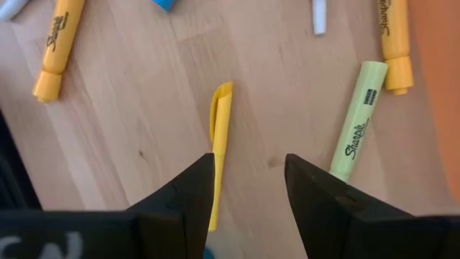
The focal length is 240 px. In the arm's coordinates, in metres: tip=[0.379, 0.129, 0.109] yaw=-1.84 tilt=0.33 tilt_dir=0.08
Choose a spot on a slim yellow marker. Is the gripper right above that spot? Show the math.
Slim yellow marker: at (218, 137)
Where the gripper would land: (256, 144)
Gap right in the image ≈ -0.032 m
Gap up in the image ≈ 0.008 m
Image right, in the arm's axes = (cos(yaw), sin(yaw)) = (cos(-1.84), sin(-1.84)) = (-0.266, -0.964)
Image up, in the arm's axes = (-sin(yaw), cos(yaw)) = (0.964, -0.266)
Move = gap right · image right + gap up · image up = -0.032 · (-0.266, -0.964) + 0.008 · (0.964, -0.266) = (0.016, 0.029) m
Goal = tip + move = (0.379, 0.129) + (0.016, 0.029) = (0.395, 0.158) m
Length of the move = √(0.016² + 0.029²) = 0.033 m
Lined up (within 0.02 m)? 0.033 ≥ 0.02, so no
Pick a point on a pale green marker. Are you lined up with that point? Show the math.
Pale green marker: at (357, 129)
Where the gripper would land: (256, 144)
Gap right in the image ≈ 0.080 m
Gap up in the image ≈ 0.014 m
Image right, in the arm's axes = (cos(yaw), sin(yaw)) = (cos(-1.84), sin(-1.84)) = (-0.266, -0.964)
Image up, in the arm's axes = (-sin(yaw), cos(yaw)) = (0.964, -0.266)
Move = gap right · image right + gap up · image up = 0.080 · (-0.266, -0.964) + 0.014 · (0.964, -0.266) = (-0.008, -0.081) m
Goal = tip + move = (0.379, 0.129) + (-0.008, -0.081) = (0.371, 0.048) m
Length of the move = √((-0.008)² + (-0.081)²) = 0.081 m
Lined up (within 0.02 m)? 0.081 ≥ 0.02, so no
